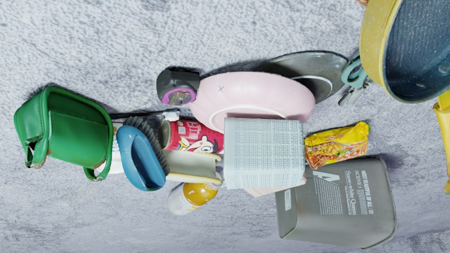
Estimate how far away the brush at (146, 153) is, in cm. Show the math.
Edge pixels: (127, 118), (157, 190)
True size parallel to the image plane ≈ 12.4 cm
Size in the image = sqrt((157 - 127)^2 + (190 - 118)^2) = 78 px
Focal length ≈ 450 px
Depth = focal length * true size / size in the image = 450 * 12.4 / 78 = 71.5 cm
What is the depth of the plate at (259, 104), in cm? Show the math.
Edge pixels: (189, 109), (312, 93)
True size parallel to the image plane ≈ 18.6 cm
Size in the image = sqrt((312 - 189)^2 + (109 - 93)^2) = 124 px
Depth = focal length * true size / size in the image = 450 * 18.6 / 124 = 67.5 cm
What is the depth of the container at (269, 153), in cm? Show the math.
Edge pixels: (223, 153), (304, 153)
True size parallel to the image plane ≈ 11.7 cm
Size in the image = 304 - 223 = 81 px
Depth = focal length * true size / size in the image = 450 * 11.7 / 81 = 65.0 cm
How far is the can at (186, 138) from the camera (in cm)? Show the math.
Edge pixels: (157, 133), (223, 138)
True size parallel to the image plane ≈ 11.3 cm
Size in the image = sqrt((223 - 157)^2 + (138 - 133)^2) = 66 px
Depth = focal length * true size / size in the image = 450 * 11.3 / 66 = 77.0 cm
